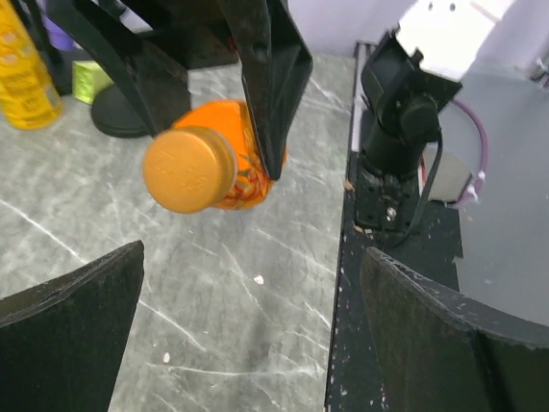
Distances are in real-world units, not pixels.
Any idea how far pixel (36, 243) is from pixel (151, 410)? No need to be exact. Don't use digits. Twenty-one centimetres.
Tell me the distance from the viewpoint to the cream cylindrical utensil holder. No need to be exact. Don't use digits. Not in the image.
depth of the cap
No need to be exact. Don't use digits. Seventeen centimetres.
